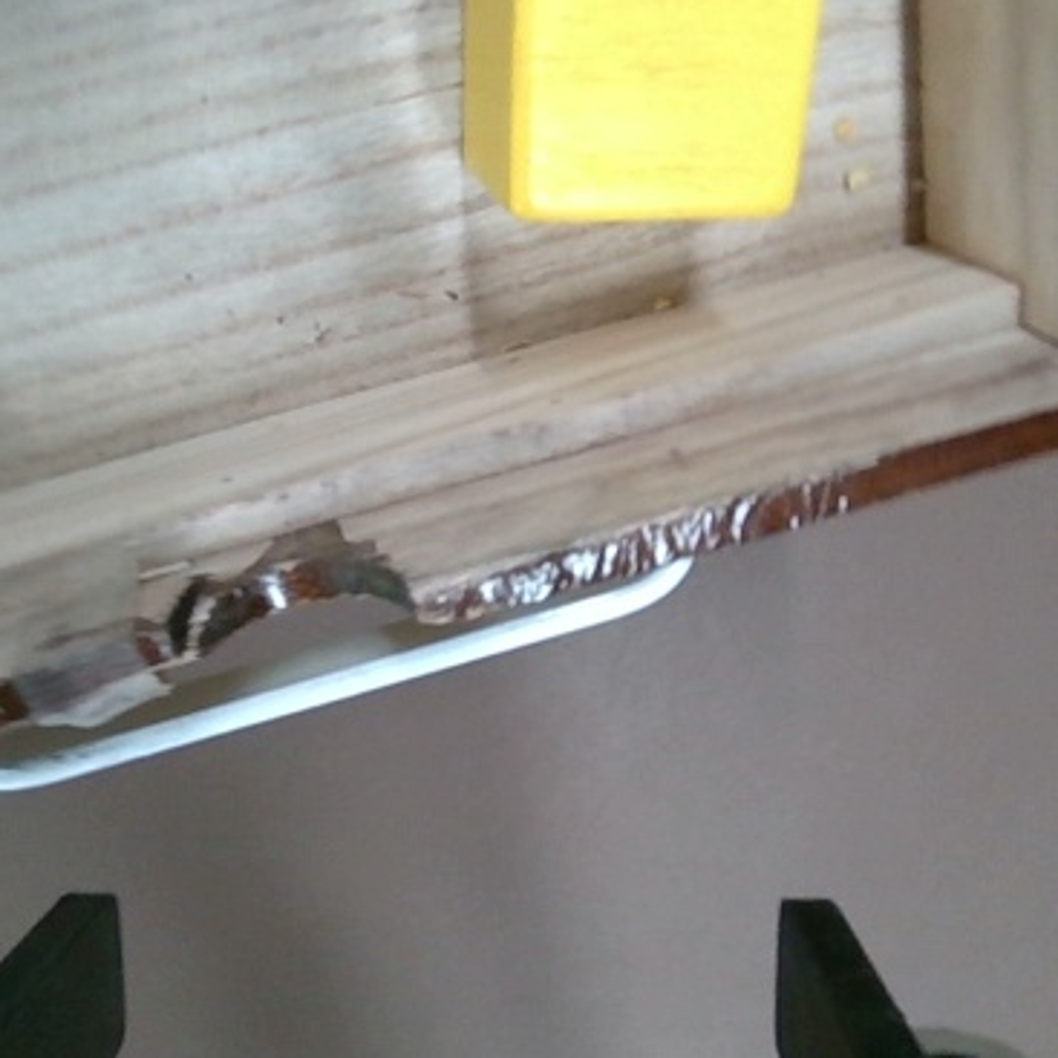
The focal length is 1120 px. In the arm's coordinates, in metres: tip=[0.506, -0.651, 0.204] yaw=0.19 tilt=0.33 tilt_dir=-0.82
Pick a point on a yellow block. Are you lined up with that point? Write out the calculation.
Yellow block: pixel (644, 44)
Going straight down, the gripper lands at: (390, 686)
Error right in the image ~ 0.044 m
Error up in the image ~ 0.128 m
Image right, in the arm's axes = (cos(yaw), sin(yaw)) = (cos(0.19), sin(0.19)) = (0.982, 0.189)
Image up, in the arm's axes = (-sin(yaw), cos(yaw)) = (-0.189, 0.982)
Move = error right * image right + error up * image up = 0.044 * (0.982, 0.189) + 0.128 * (-0.189, 0.982) = (0.019, 0.134) m
New position = tip + move = (0.506, -0.651) + (0.019, 0.134) = (0.525, -0.517) m
Length of the move = sqrt(0.019**2 + 0.134**2) = 0.135 m
Lined up (within 0.02 m)? 0.135 >= 0.02, so no
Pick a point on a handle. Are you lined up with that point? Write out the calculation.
Handle: pixel (304, 699)
Going straight down, the gripper lands at: (390, 686)
Error right in the image ~ -0.019 m
Error up in the image ~ 0.003 m
Image right, in the arm's axes = (cos(yaw), sin(yaw)) = (cos(0.19), sin(0.19)) = (0.982, 0.189)
Image up, in the arm's axes = (-sin(yaw), cos(yaw)) = (-0.189, 0.982)
Move = error right * image right + error up * image up = -0.019 * (0.982, 0.189) + 0.003 * (-0.189, 0.982) = (-0.019, -0.001) m
New position = tip + move = (0.506, -0.651) + (-0.019, -0.001) = (0.487, -0.652) m
Length of the move = sqrt((-0.019)**2 + (-0.001)**2) = 0.019 m
Lined up (within 0.02 m)? 0.019 < 0.02, so yes
